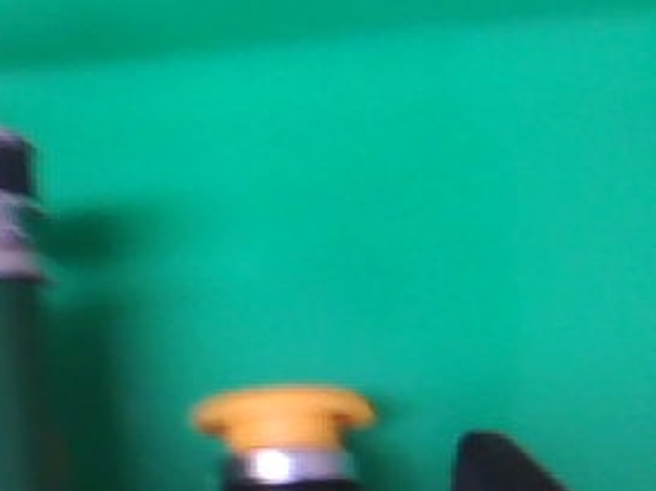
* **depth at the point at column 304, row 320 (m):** 0.280
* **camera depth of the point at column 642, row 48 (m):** 0.310
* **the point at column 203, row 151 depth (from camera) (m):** 0.285
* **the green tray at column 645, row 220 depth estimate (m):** 0.299
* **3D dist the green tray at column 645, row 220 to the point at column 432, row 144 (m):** 0.055
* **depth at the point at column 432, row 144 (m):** 0.295
